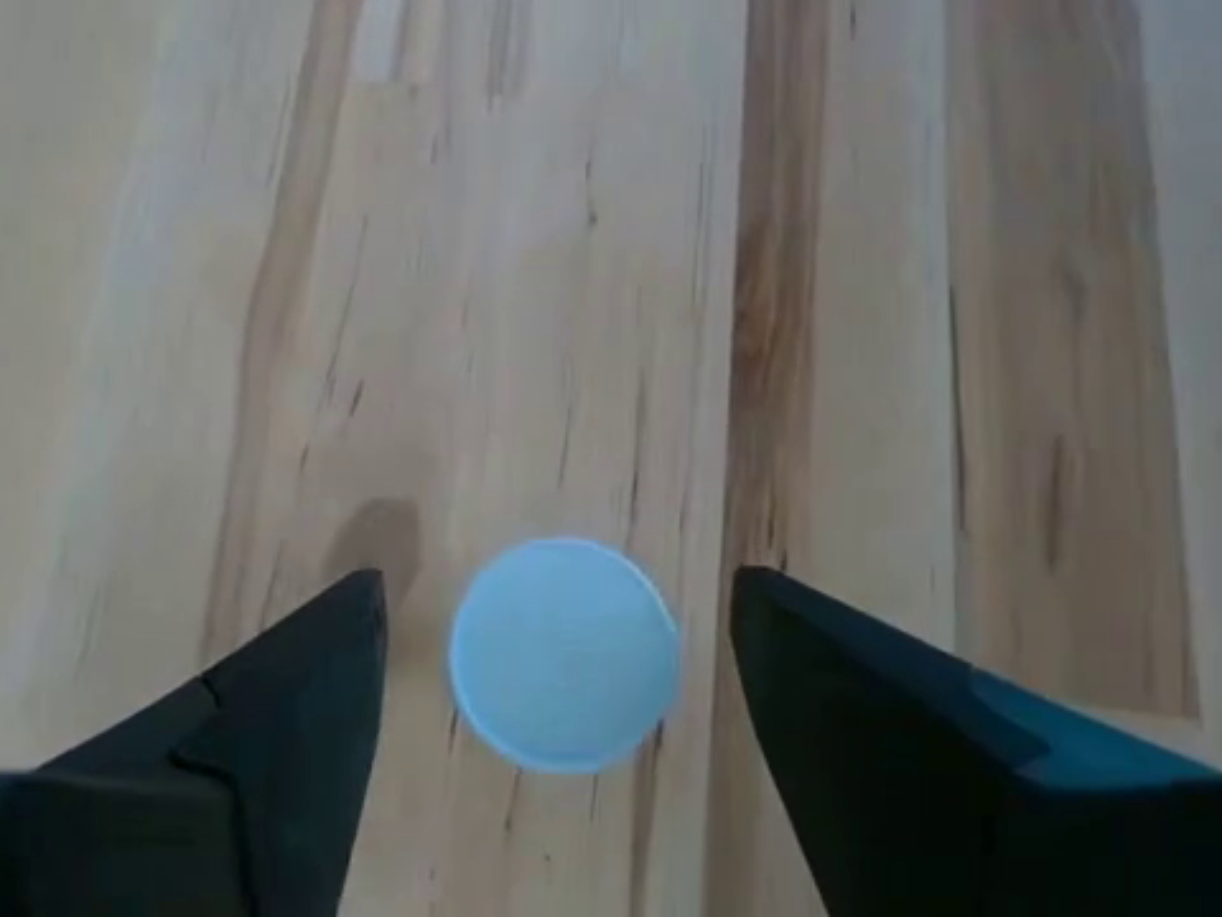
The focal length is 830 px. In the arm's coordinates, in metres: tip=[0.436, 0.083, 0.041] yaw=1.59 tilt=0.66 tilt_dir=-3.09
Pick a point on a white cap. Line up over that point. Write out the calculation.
White cap: pixel (566, 632)
Where the gripper would land: (573, 600)
Offset right in the picture ≈ -0.002 m
Offset up in the picture ≈ -0.005 m
Picture right, in the arm's axes = (cos(yaw), sin(yaw)) = (cos(1.59), sin(1.59)) = (-0.019, 1.000)
Picture up, in the arm's axes = (-sin(yaw), cos(yaw)) = (-1.000, -0.019)
Move = offset right × picture right + offset up × picture up = -0.002 × (-0.019, 1.000) + (-0.005) × (-1.000, -0.019) = (0.005, -0.002) m
Target = tip + move = (0.436, 0.083) + (0.005, -0.002) = (0.441, 0.081) m
Length of the move = √(0.005² + (-0.002)²) = 0.005 m
Lined up before moving (within 0.02 m)? 0.005 < 0.02, so yes
